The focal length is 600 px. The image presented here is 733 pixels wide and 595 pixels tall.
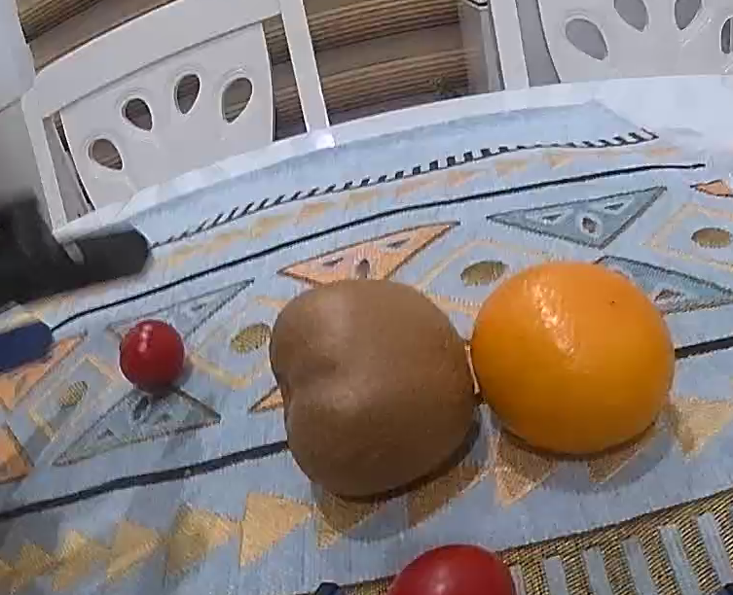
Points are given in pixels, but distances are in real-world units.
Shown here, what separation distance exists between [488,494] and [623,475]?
0.039 metres

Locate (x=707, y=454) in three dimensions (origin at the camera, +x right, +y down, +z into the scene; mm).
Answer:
(95, 42, 144)

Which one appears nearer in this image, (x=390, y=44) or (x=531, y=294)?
(x=531, y=294)

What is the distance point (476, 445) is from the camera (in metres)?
0.173

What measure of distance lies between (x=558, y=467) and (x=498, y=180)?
0.599 feet

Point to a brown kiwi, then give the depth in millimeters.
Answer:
(369, 385), 148 millimeters

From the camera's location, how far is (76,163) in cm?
68.4

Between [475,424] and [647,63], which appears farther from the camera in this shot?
[647,63]

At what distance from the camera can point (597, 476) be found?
151 mm

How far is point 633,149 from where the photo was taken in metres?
0.312

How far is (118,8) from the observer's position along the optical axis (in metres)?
1.548

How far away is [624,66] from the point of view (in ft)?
1.887

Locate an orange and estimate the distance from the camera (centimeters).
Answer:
(573, 356), 14.2 centimeters

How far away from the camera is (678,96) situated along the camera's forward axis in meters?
0.438

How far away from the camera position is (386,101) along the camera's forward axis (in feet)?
5.719

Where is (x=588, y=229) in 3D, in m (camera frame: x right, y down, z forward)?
(0.094, -0.032, 0.249)

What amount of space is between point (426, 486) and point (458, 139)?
11.66 inches

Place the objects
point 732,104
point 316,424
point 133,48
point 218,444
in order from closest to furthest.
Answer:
point 316,424
point 218,444
point 732,104
point 133,48

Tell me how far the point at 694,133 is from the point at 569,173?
0.464 ft
